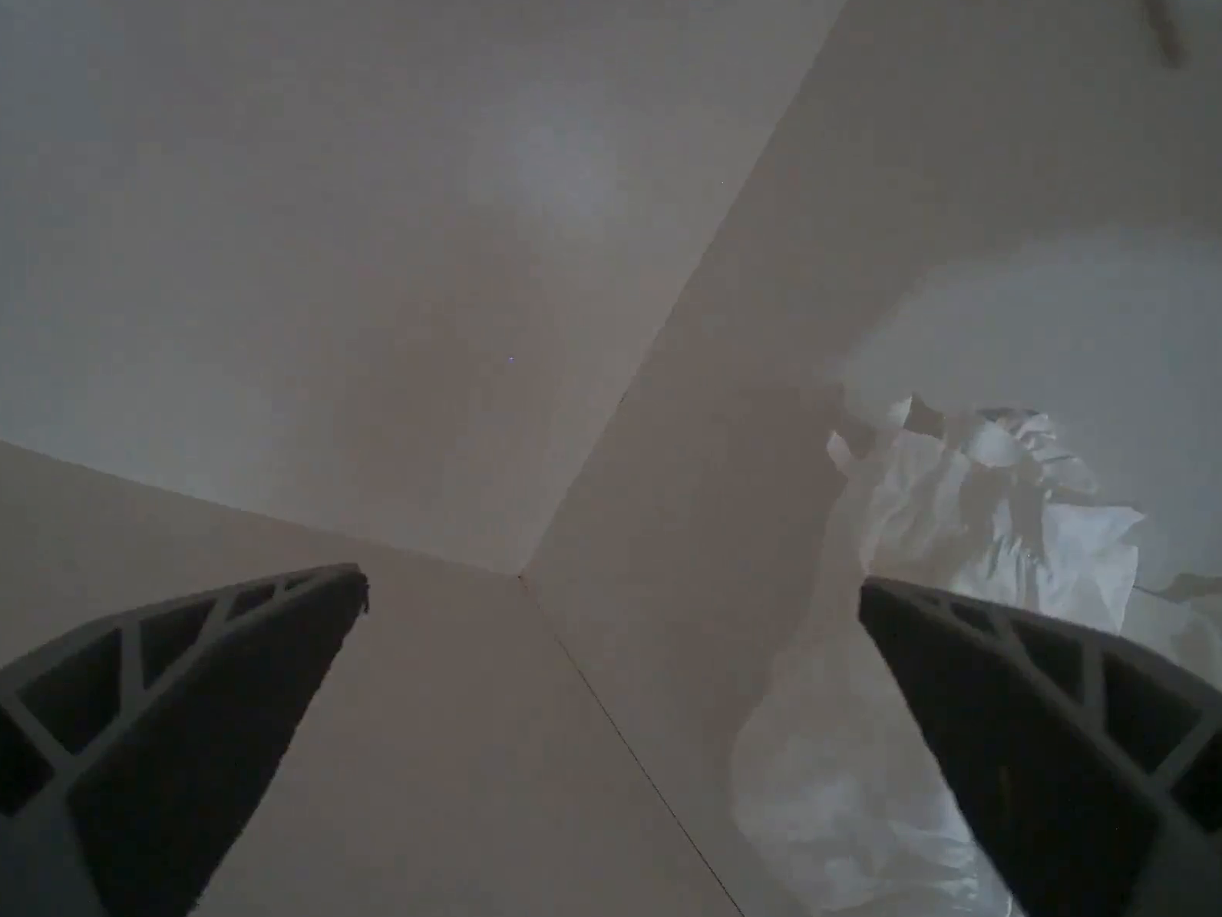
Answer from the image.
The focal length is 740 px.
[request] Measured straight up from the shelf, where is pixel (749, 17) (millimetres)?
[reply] 63 mm
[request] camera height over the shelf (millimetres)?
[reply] 324 mm
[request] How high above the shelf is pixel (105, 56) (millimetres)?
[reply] 364 mm
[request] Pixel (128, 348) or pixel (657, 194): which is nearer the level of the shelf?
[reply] pixel (657, 194)
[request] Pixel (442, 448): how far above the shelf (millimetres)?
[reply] 110 mm
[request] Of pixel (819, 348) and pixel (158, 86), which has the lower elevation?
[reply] pixel (819, 348)
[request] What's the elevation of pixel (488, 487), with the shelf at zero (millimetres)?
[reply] 65 mm
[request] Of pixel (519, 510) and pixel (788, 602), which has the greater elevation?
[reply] pixel (519, 510)
